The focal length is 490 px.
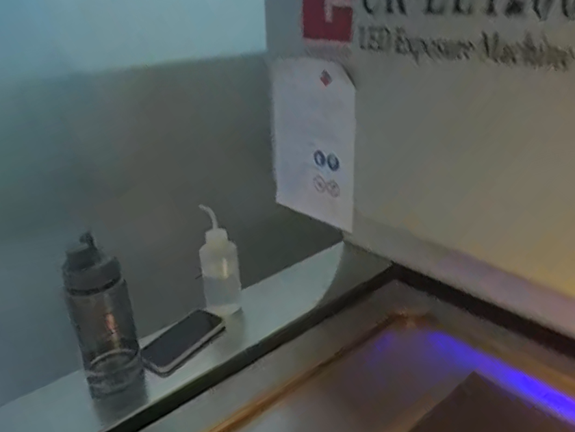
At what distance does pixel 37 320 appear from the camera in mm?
801

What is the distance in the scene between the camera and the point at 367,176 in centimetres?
84.6

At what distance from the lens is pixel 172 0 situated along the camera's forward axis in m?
0.655

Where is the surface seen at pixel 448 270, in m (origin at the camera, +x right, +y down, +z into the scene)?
(0.309, 0.105, 0.947)

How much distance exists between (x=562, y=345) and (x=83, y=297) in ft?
3.034

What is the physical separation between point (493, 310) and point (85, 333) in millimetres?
804

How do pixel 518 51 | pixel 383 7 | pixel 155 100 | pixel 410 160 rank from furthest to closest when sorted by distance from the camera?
1. pixel 155 100
2. pixel 410 160
3. pixel 383 7
4. pixel 518 51

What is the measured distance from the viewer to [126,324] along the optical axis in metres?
0.820

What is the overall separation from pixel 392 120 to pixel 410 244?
0.267 m

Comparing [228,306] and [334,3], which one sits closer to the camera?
[334,3]

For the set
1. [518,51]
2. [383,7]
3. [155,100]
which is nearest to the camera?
[518,51]

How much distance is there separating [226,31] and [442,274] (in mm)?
608

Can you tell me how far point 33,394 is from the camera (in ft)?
2.735

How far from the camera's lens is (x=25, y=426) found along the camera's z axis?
0.838 metres

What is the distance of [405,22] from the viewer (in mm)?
692

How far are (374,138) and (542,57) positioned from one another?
0.912 ft

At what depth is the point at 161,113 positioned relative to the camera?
3.431 feet

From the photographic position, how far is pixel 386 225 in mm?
910

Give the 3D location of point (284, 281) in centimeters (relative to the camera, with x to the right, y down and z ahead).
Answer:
(-0.7, 14.6, 111.2)

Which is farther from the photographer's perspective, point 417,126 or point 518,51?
point 417,126

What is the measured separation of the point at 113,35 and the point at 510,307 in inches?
31.50

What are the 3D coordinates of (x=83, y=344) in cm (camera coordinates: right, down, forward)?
(-33.2, 21.0, 80.6)

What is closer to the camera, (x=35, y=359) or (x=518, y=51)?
(x=518, y=51)
